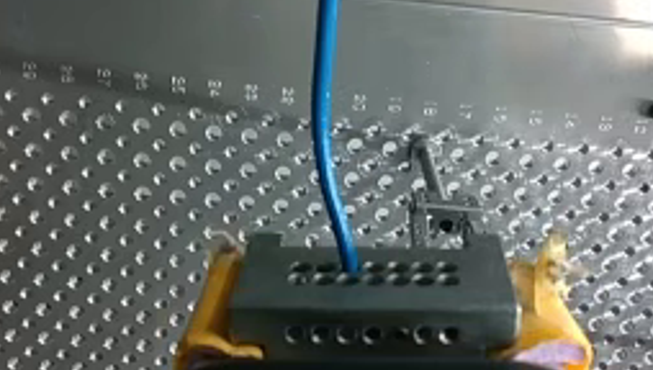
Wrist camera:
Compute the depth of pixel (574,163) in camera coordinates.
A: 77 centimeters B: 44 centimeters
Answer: B
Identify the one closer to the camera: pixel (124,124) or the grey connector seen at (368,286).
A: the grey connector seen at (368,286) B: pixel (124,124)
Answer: A
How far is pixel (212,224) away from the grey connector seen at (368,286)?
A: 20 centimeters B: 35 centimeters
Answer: B
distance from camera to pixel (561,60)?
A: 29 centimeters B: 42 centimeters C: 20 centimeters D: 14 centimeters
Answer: B
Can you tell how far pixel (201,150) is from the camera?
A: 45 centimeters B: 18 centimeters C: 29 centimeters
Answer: A
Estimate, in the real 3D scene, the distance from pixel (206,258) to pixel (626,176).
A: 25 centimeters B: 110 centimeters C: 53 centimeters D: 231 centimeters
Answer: A
